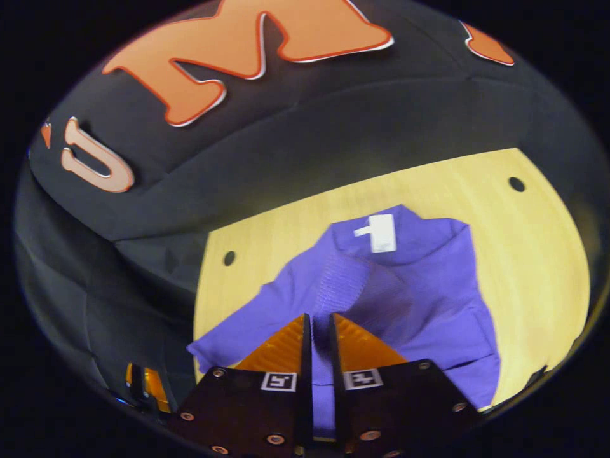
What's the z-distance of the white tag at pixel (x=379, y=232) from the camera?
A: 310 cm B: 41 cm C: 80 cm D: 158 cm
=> B
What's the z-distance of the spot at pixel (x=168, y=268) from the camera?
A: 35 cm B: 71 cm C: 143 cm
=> B
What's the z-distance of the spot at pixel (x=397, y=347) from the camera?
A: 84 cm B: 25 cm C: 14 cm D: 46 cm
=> B
